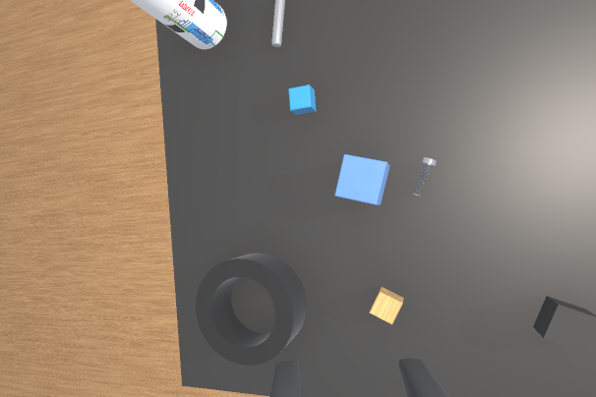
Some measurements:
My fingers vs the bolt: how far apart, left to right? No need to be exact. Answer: Right: 5 inches
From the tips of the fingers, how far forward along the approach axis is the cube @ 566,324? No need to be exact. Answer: 7 inches
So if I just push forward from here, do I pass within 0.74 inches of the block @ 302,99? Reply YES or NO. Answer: NO
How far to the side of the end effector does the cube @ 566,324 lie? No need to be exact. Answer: Right: 9 inches
